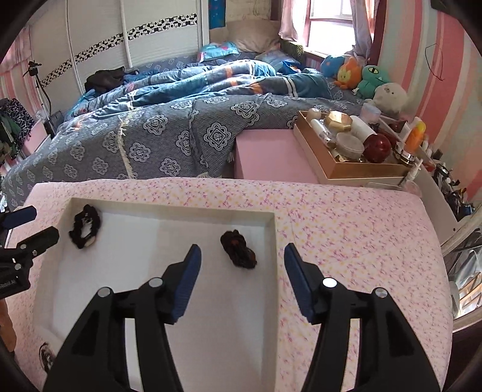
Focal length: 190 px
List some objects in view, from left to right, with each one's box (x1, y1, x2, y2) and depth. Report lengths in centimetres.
white tray: [34, 199, 278, 392]; 14.7 cm
black hair scrunchie: [220, 229, 257, 269]; 19.5 cm
pink box: [235, 129, 318, 184]; 45.8 cm
brown cosmetics box: [296, 111, 410, 179]; 34.3 cm
blue plush toy: [320, 55, 345, 79]; 85.5 cm
orange plush toy: [334, 57, 362, 90]; 71.3 cm
green plush toy: [356, 65, 390, 99]; 57.9 cm

